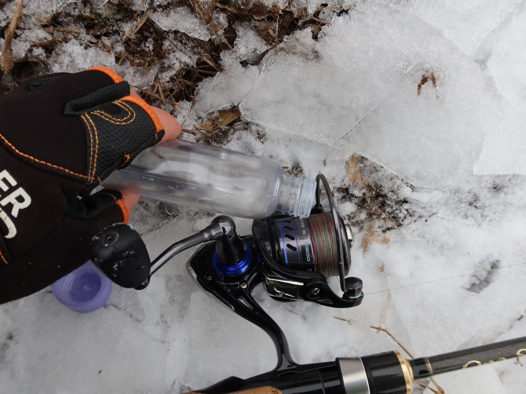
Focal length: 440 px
[request] How far is the purple plastic lid from me, looking through this camera? I need it in metres.
[reply] 0.286 metres
[request] Need depth of the clear plastic bottle @ (x=214, y=180) from the camera. I need it in metres.
[reply] 0.253 metres
[request] At what distance from the camera does pixel (x=351, y=109) appear? I need it in metres.
[reply] 0.279 metres
[request] When you look at this photo, can you tell me which of the two, the spinning reel or pixel (x=126, y=132), is positioned farther away from the camera that took it?
[reply] the spinning reel
